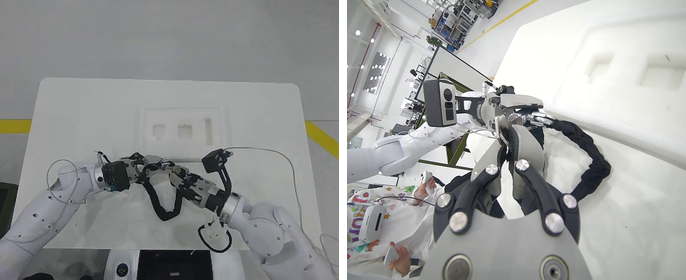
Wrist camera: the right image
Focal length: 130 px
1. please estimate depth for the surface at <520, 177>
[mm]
88 millimetres
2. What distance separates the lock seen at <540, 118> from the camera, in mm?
168 millimetres
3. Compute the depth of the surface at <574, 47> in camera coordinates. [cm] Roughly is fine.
26 centimetres
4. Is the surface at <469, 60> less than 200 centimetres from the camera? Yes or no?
no
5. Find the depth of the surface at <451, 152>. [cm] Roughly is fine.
113 centimetres
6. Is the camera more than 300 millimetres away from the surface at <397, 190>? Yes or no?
yes
